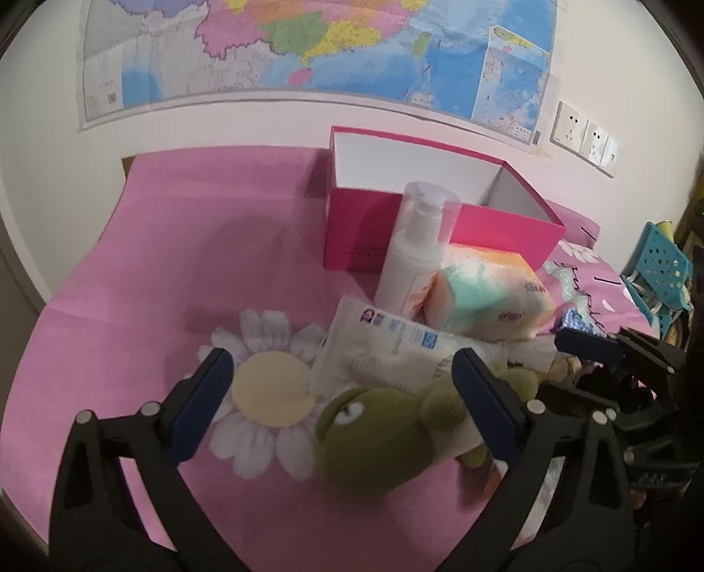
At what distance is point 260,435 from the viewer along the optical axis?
0.483 ft

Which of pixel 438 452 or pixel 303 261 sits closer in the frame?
pixel 438 452

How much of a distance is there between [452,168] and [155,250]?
0.418 meters

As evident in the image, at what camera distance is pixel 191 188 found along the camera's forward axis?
0.371m

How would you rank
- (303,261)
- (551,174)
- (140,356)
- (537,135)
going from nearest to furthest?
(140,356) → (303,261) → (537,135) → (551,174)

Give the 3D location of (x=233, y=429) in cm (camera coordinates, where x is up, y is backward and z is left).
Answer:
(-10.0, -14.7, 7.0)

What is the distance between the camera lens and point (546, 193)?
0.412m

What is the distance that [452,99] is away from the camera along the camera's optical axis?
1.067 ft

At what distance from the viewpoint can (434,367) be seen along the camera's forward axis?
18.0 cm

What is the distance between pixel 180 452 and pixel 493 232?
0.935ft

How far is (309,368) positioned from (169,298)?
146 mm

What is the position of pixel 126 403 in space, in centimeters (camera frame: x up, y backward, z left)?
(-9.4, -13.6, 15.9)

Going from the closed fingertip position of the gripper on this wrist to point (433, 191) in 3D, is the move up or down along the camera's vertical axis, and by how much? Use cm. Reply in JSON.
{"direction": "up", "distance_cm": 9.6}

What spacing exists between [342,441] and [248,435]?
7.0 centimetres

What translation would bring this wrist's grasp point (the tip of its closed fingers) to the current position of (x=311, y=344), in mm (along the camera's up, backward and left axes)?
(-18, -75, 23)

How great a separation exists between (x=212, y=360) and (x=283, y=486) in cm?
10.2

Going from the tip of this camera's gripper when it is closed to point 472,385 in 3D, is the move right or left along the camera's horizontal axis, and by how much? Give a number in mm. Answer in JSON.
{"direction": "right", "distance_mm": 50}

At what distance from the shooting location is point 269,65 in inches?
11.72

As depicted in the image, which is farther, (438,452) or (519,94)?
(519,94)

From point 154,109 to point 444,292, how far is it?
1.717ft

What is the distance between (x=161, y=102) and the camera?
1.033 ft

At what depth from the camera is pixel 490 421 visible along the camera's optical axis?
0.230 ft

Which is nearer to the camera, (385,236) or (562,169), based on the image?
(385,236)

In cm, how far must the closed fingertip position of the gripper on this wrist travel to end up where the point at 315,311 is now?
10.2

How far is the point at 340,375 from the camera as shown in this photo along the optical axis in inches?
7.46

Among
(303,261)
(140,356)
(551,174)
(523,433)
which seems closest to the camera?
(523,433)

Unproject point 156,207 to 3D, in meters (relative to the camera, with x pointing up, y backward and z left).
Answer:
(0.106, -0.334, 0.282)
